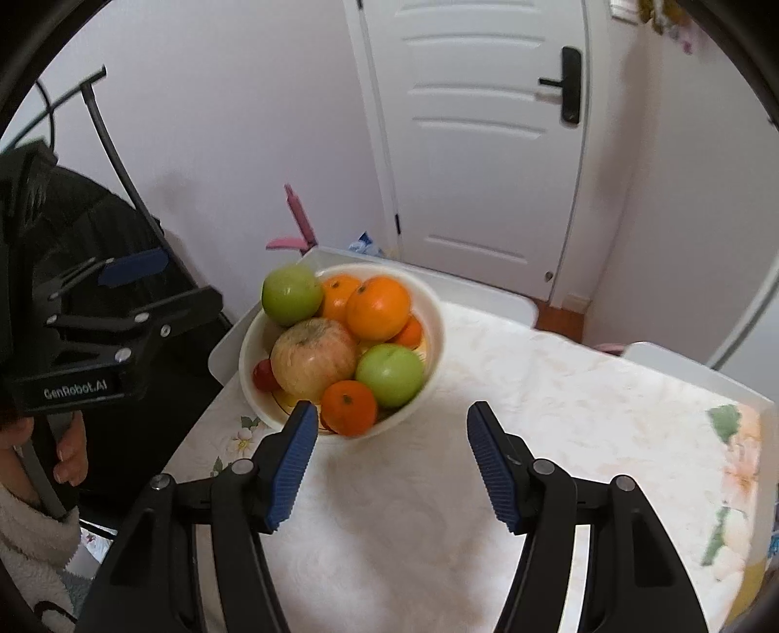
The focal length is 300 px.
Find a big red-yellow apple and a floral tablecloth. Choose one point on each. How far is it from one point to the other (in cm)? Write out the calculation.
Big red-yellow apple: pixel (312, 358), depth ≈ 21.0 cm
Floral tablecloth: pixel (560, 414), depth ≈ 21.9 cm
Difference in the image plane ≈ 20.8 cm
Depth difference = 21.9 − 21.0 = 0.9 cm
Total distance = √(difference in the image plane² + depth difference²) = √(20.8² + 0.9²) = 20.8 cm
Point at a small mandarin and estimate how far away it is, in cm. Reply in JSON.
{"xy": [348, 407], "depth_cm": 19.1}
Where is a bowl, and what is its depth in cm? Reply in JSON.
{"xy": [436, 336], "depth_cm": 26.4}
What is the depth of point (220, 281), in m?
0.71
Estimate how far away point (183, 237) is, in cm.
56.1
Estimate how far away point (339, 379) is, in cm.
21.9
